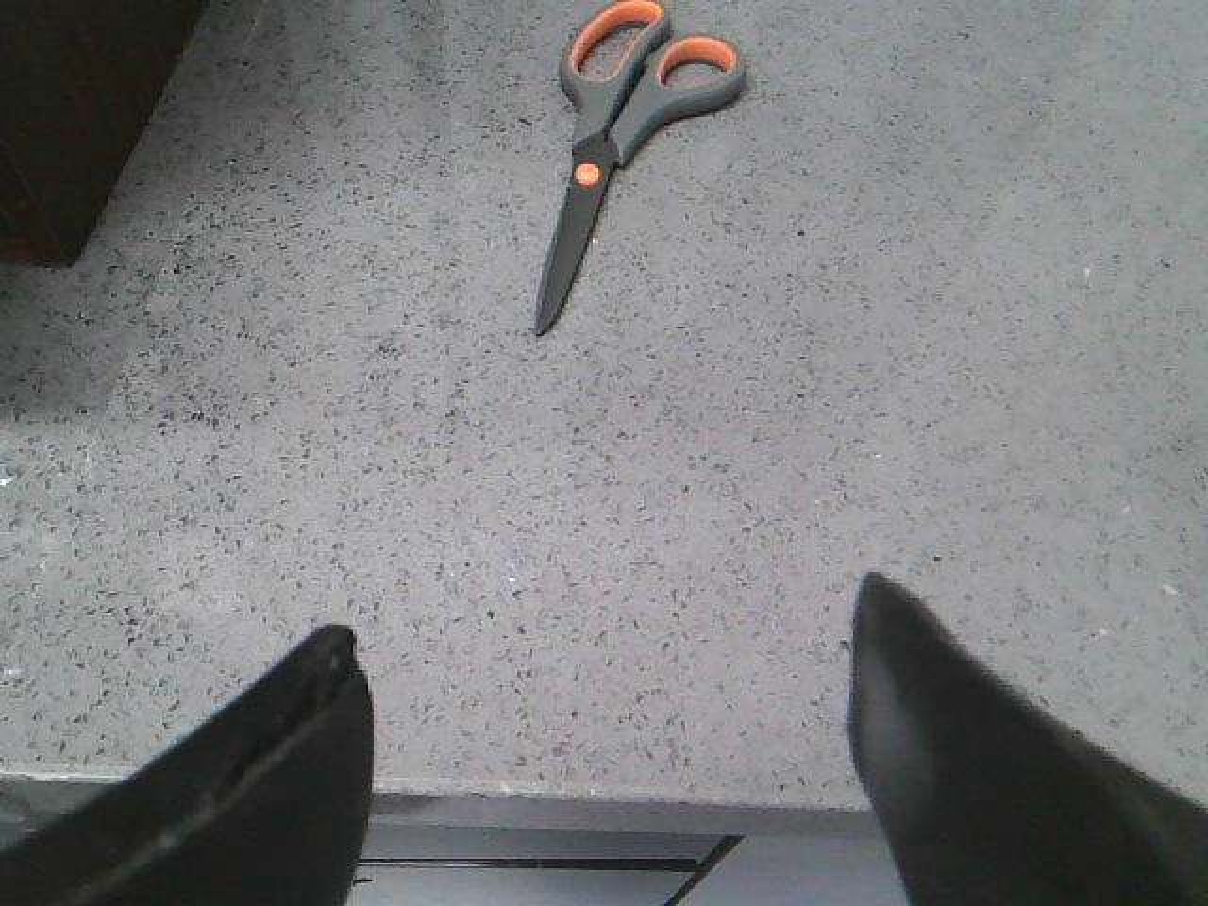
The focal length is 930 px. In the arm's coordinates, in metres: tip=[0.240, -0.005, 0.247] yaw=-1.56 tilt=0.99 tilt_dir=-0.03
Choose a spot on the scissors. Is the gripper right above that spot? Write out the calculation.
Scissors: at (627, 104)
Going straight down, the gripper lands at: (589, 900)
Offset right in the image ≈ 0.016 m
Offset up in the image ≈ 0.301 m
Image right, in the arm's axes = (cos(yaw), sin(yaw)) = (cos(-1.56), sin(-1.56)) = (0.011, -1.000)
Image up, in the arm's axes = (-sin(yaw), cos(yaw)) = (1.000, 0.011)
Move = offset right × image right + offset up × image up = 0.016 × (0.011, -1.000) + 0.301 × (1.000, 0.011) = (0.301, -0.013) m
Target = tip + move = (0.240, -0.005) + (0.301, -0.013) = (0.541, -0.018) m
Distance to move = √(0.301² + (-0.013)²) = 0.301 m
Lined up (within 0.02 m)? 0.301 ≥ 0.02, so no
